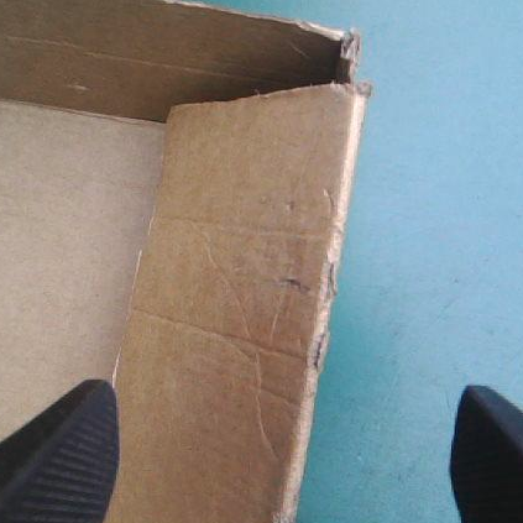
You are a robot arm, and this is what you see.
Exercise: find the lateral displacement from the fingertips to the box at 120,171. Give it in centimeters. The lateral move that lines the hand up with the box at 120,171 is 7.7 cm to the left.
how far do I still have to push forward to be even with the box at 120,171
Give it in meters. The approach-axis offset between the TCP and the box at 120,171 is 0.181 m.
